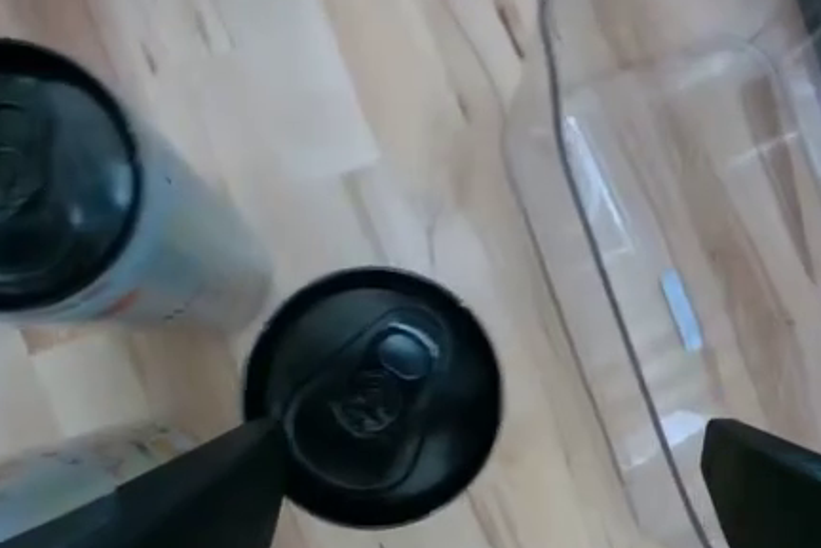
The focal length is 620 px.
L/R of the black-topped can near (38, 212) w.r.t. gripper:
left
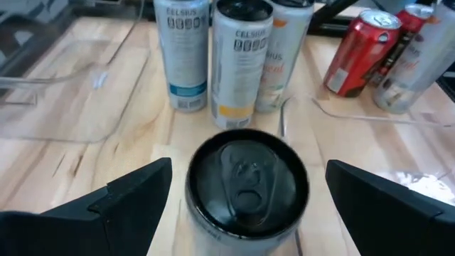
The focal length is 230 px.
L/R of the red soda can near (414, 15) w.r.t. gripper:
right
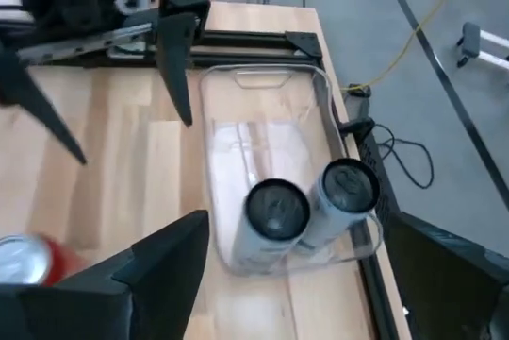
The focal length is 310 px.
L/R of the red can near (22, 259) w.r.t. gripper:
left
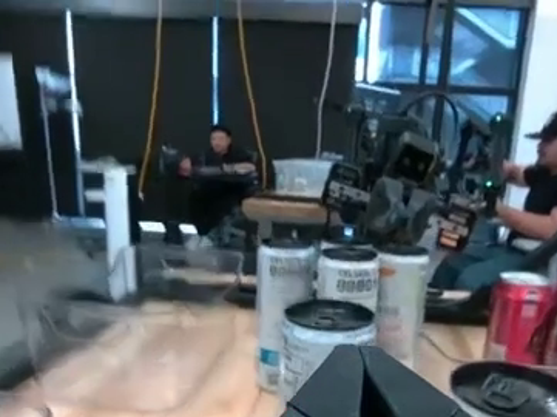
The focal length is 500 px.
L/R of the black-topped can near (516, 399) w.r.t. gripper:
right
